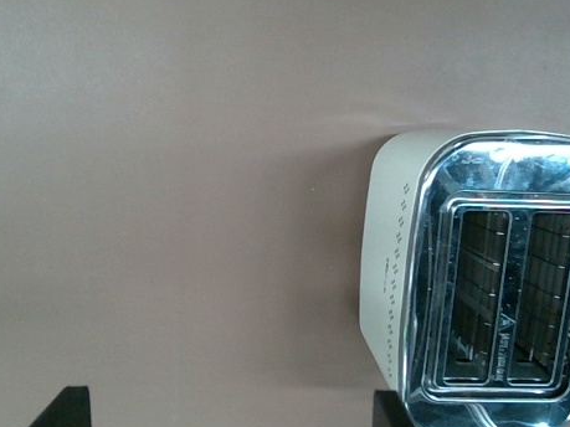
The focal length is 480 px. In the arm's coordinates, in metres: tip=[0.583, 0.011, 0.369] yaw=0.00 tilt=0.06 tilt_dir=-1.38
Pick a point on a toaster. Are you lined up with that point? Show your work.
Toaster: at (486, 247)
Going straight down, the gripper lands at: (250, 222)
Gap right in the image ≈ 0.187 m
Gap up in the image ≈ 0.003 m
Image right, in the arm's axes = (cos(yaw), sin(yaw)) = (cos(0.00), sin(0.00)) = (1.000, 0.000)
Image up, in the arm's axes = (-sin(yaw), cos(yaw)) = (0.000, 1.000)
Move = gap right × image right + gap up × image up = 0.187 × (1.000, 0.000) + 0.003 × (0.000, 1.000) = (0.187, 0.003) m
New position = tip + move = (0.583, 0.011) + (0.187, 0.003) = (0.770, 0.014) m
Distance to move = √(0.187² + 0.003²) = 0.187 m
Lined up (within 0.02 m)? 0.187 ≥ 0.02, so no
